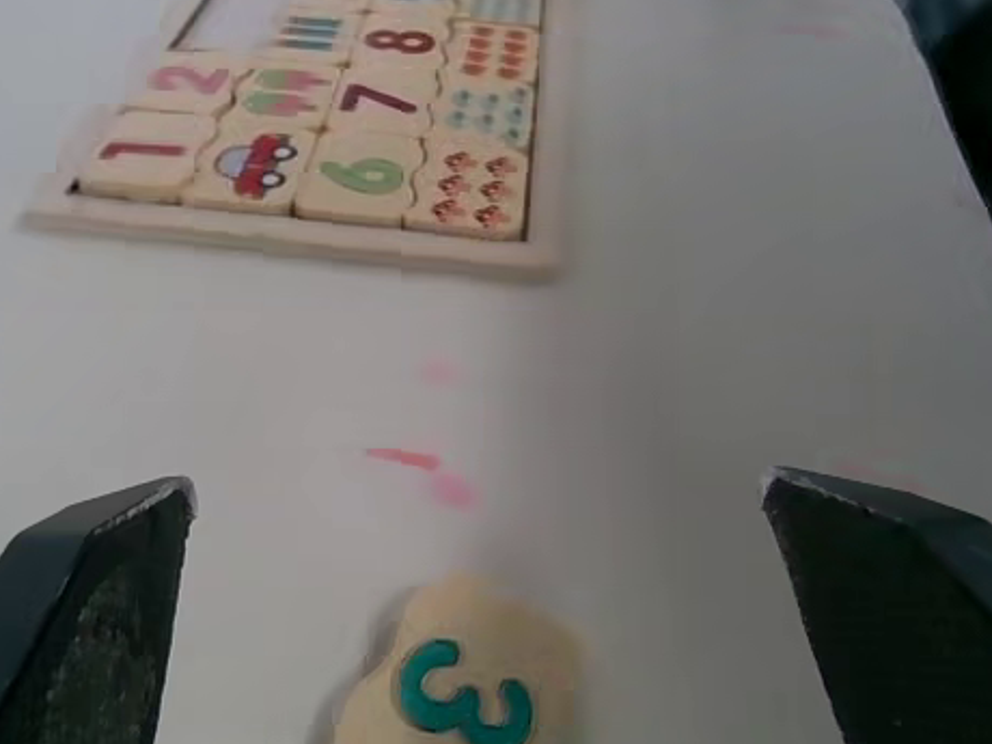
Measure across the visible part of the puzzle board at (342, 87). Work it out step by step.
True size ~ 12.7 cm
Opposite edges: (137, 66), (564, 111)
Size in the image = sqrt((564 - 137)**2 + (111 - 66)**2) = 429 px
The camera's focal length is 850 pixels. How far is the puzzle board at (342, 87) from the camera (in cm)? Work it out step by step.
Depth = focal length * true size / size in the image = 850 * 12.7 / 429 = 25.2 cm
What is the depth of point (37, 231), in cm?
20.3
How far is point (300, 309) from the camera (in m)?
0.19
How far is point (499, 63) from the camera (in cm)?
25.7
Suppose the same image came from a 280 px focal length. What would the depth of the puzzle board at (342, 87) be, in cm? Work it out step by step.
Depth = focal length * true size / size in the image = 280 * 12.7 / 429 = 8.3 cm
